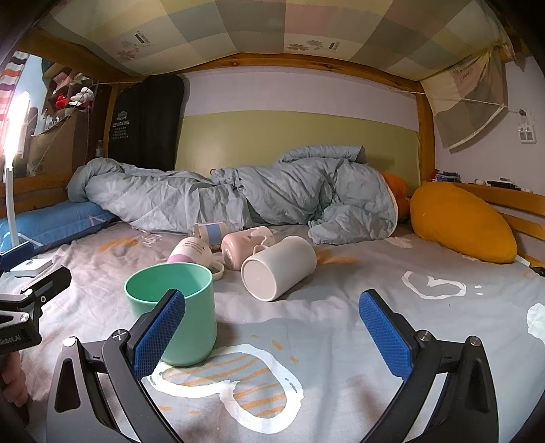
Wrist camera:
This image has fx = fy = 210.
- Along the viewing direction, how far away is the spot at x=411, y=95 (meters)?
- roughly 0.908m
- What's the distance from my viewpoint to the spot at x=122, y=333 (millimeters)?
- roughly 63mm
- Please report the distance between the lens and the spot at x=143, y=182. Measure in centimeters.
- roughly 66.6cm
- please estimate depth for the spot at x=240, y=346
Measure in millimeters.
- roughly 206mm
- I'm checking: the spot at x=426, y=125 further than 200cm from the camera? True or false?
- false
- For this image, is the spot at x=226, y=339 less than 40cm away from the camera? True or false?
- true
